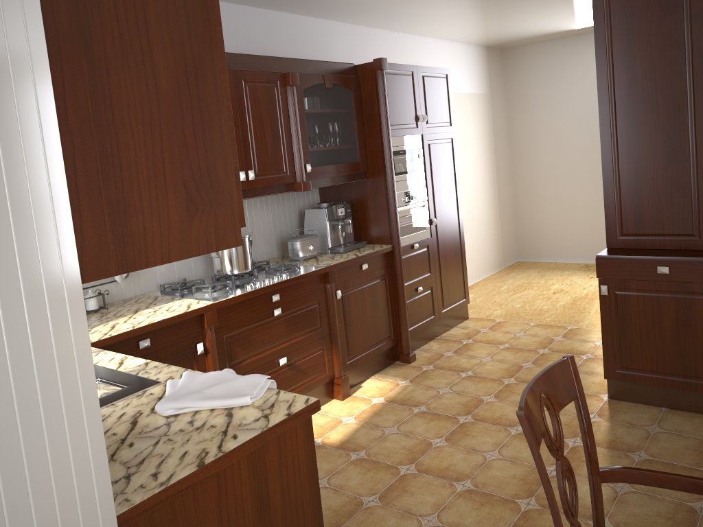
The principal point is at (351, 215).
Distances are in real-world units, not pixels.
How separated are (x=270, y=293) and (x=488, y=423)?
1311 mm

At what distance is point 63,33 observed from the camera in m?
1.10

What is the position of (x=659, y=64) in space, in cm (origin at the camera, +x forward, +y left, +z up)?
(298, -151, 74)

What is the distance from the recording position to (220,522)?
4.40ft

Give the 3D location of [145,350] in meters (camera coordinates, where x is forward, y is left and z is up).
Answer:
(2.61, 0.89, -0.58)

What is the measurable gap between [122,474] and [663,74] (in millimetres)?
2909

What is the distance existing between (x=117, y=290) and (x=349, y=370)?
57.5 inches

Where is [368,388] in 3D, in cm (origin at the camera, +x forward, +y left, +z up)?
(373, -10, -107)

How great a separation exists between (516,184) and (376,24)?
304 centimetres

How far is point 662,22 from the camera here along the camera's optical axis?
9.68 feet

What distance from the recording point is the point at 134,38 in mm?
1217

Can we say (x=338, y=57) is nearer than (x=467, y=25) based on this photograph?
Yes

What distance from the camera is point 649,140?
3061 mm

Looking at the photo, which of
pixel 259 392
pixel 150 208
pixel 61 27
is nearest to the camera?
pixel 61 27

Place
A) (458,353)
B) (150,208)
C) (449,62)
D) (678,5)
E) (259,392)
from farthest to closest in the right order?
(449,62), (458,353), (678,5), (259,392), (150,208)

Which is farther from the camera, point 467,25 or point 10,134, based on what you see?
point 467,25

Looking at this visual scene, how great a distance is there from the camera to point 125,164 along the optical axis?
1196 millimetres

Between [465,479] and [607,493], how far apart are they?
0.56 metres

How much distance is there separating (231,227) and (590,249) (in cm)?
600

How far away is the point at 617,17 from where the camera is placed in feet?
10.1

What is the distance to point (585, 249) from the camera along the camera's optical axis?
21.9 feet

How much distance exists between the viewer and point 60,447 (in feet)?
3.10

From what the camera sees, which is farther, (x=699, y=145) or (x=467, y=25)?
(x=467, y=25)
